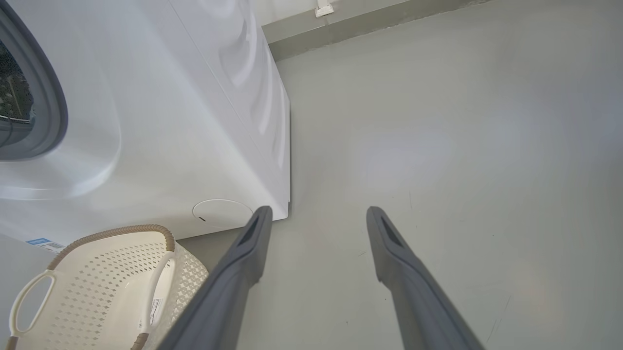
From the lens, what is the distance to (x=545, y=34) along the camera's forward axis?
1.909ft

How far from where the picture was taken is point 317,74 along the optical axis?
0.78 m

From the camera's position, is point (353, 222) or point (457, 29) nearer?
point (353, 222)

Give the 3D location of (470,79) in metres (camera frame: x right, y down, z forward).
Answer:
(0.382, -0.223, 0.561)

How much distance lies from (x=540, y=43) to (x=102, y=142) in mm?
937

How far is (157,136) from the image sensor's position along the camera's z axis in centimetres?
28.7

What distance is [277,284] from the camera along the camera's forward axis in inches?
16.05

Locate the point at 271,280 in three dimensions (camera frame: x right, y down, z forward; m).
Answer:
(-0.069, 0.188, 0.416)

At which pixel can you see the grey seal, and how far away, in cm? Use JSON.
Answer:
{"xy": [49, 111], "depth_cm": 27.1}

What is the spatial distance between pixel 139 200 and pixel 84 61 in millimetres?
235

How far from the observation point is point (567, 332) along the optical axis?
256 millimetres

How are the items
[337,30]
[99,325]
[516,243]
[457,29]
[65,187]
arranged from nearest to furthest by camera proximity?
[516,243] < [65,187] < [99,325] < [457,29] < [337,30]

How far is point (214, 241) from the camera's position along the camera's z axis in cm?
50.5

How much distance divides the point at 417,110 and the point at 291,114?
33.1 cm

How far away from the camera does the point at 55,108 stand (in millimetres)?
270

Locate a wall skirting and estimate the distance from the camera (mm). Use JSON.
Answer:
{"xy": [365, 25], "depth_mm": 820}

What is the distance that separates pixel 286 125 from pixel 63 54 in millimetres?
419

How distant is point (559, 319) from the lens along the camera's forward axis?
26.7 cm

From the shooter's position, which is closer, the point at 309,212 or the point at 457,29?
the point at 309,212
